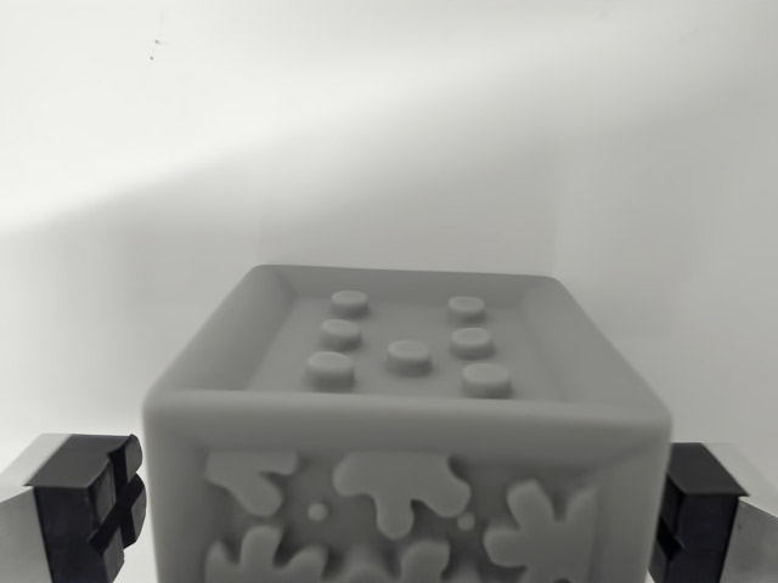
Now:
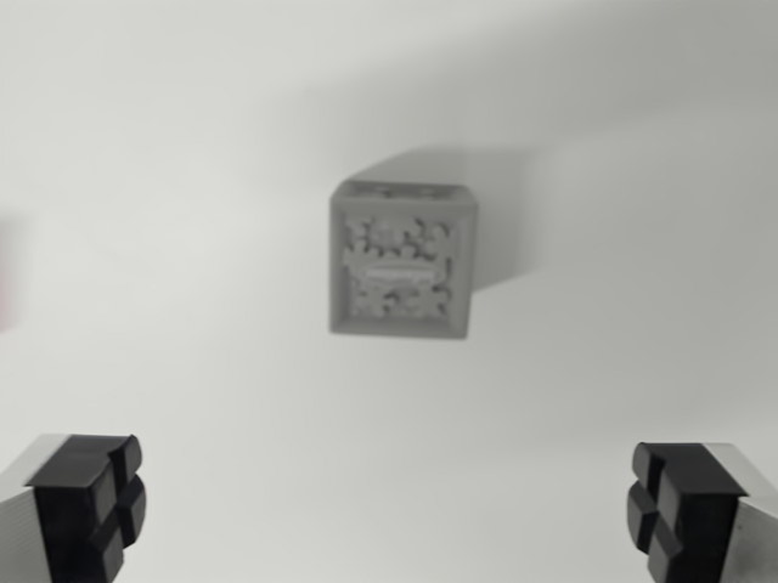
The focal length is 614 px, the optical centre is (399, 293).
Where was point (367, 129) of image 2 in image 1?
[313, 145]
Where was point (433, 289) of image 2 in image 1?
out of view
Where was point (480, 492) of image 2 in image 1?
out of view
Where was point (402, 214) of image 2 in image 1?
[408, 449]
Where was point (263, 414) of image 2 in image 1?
out of view
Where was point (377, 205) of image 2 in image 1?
[318, 425]
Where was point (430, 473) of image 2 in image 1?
out of view
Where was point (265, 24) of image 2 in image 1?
out of view
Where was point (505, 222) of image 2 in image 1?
[649, 366]
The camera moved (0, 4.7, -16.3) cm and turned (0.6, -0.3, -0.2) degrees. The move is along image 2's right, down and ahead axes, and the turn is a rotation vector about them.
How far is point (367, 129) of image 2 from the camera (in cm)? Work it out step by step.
Same point in image 1: (313, 145)
Lens distortion: small
With the camera's turn undone = (313, 145) rotated by (-0.6, 0.3, 0.2) degrees = (317, 152)
Parallax in x = 317 - 367 = -50 px
Pixels from centre = 317 - 399 = -82 px
Depth = (focal length × move right - pixels from centre × move ahead) / parallax = (614 × 0 - (-82) × (-16.3)) / (-50) = (0 - 1336.6) / (-50) = -1336.6 / (-50) = 26.7 cm
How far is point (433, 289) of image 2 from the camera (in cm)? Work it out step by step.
Same point in image 1: out of view, so can't triangulate
Depth ≈ 23.8 cm
